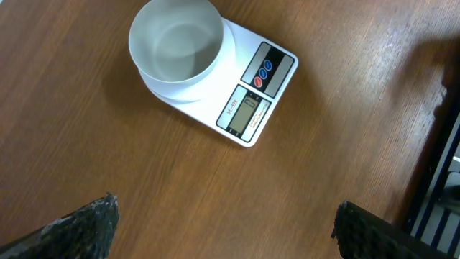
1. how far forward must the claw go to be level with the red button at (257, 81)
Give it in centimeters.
26.1 cm
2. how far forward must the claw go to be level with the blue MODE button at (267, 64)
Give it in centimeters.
27.4 cm
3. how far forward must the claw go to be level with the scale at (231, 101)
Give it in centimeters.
24.6 cm
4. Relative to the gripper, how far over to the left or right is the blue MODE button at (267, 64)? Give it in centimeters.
5.4 cm to the right
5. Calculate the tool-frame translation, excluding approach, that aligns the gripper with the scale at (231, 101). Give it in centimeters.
0.1 cm to the right, 3.7 cm down
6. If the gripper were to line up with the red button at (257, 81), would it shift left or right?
Right
